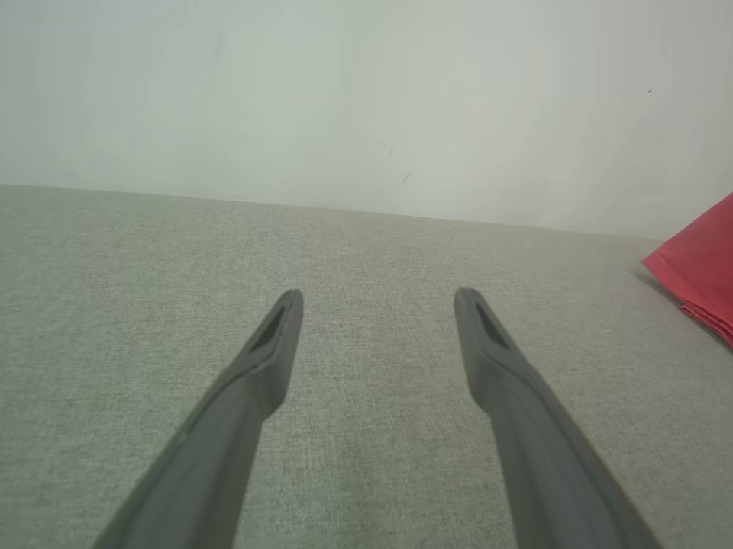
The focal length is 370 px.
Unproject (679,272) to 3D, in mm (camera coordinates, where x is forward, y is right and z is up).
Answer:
(357, 318, 2)

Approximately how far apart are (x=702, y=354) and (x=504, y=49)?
447 millimetres

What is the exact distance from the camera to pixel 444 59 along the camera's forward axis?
499 mm

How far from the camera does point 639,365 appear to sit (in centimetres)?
25.2

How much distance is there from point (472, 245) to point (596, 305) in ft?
0.41

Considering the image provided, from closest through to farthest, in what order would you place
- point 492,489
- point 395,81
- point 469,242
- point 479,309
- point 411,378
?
point 479,309 → point 492,489 → point 411,378 → point 469,242 → point 395,81

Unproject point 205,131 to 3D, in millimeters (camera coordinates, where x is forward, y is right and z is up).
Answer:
(484, -208, 185)

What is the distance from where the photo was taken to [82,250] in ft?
0.82

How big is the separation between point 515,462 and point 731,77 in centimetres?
88.6

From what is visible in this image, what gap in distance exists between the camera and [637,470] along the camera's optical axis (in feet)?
0.60

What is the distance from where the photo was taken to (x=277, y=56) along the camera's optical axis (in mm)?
458

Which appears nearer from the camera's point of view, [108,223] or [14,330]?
[14,330]

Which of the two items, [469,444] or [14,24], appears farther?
[14,24]

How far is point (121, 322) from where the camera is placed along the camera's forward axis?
7.82 inches

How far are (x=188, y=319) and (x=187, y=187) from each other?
36.9 cm

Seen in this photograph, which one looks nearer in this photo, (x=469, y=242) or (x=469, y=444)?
(x=469, y=444)

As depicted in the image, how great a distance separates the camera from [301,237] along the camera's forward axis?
32.1cm

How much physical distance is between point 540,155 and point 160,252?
57.9 cm

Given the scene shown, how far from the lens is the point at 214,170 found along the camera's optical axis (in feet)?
1.68

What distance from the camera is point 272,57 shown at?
18.03 inches

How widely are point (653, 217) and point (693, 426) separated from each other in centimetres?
67.6

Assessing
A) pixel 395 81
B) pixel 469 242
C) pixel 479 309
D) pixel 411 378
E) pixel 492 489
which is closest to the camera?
pixel 479 309

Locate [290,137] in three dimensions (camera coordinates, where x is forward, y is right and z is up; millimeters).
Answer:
(511, -103, 186)
